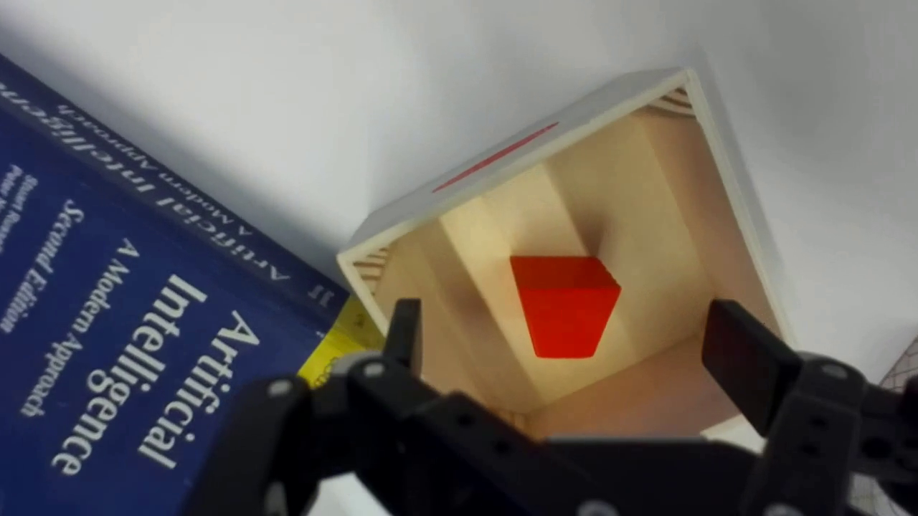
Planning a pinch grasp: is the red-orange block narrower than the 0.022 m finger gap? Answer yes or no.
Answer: No.
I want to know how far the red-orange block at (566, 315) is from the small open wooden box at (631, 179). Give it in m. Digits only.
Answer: 0.069
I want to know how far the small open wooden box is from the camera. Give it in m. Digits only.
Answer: 0.235
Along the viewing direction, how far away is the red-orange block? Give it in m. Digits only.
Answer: 0.220
